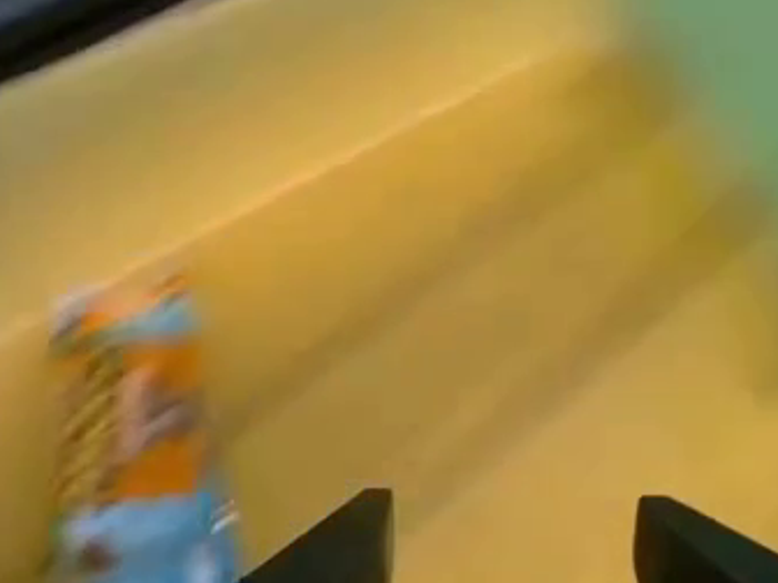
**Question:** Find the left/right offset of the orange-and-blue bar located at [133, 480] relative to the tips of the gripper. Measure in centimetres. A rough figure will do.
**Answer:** My estimate is 8 centimeters left.

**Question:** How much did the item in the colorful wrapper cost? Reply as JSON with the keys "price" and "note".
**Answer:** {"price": null, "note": "The price can't be told from the photo."}

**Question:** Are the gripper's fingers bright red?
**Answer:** No, the gripper's fingers are black.

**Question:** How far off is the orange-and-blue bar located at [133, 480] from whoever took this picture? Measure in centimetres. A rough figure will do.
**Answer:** Depth: 15 centimeters.

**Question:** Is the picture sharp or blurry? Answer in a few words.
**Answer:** Blurry, as if from motion.

